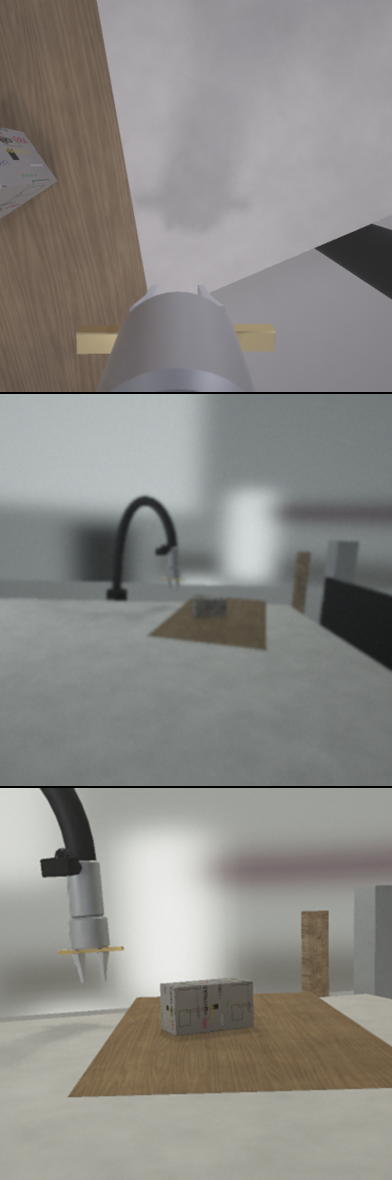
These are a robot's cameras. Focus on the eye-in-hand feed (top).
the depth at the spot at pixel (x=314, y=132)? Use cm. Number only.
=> 19.7
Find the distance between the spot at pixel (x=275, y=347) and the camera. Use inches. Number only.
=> 39.3
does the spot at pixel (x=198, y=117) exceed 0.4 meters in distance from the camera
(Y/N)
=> N
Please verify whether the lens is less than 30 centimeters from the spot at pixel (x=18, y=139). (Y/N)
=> Y
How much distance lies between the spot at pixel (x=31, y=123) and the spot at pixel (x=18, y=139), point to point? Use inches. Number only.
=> 0.8
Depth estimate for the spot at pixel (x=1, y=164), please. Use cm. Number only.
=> 14.5
